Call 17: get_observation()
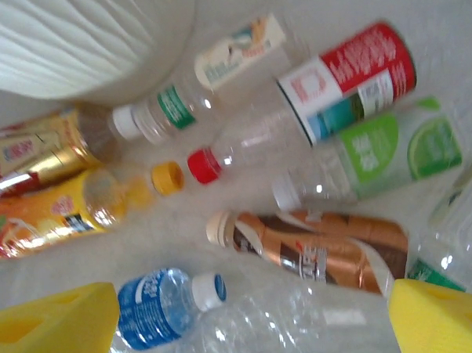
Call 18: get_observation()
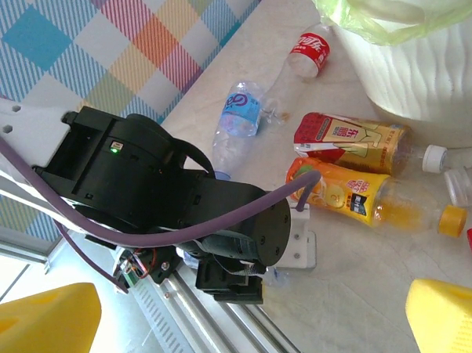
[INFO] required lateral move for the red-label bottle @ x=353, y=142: Right.
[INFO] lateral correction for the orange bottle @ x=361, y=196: Right.
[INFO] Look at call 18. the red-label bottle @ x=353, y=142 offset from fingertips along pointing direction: 29 centimeters.
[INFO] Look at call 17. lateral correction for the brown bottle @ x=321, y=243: Right.
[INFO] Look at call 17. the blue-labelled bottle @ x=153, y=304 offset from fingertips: Left 8 centimeters, then down 13 centimeters, then forward 11 centimeters.
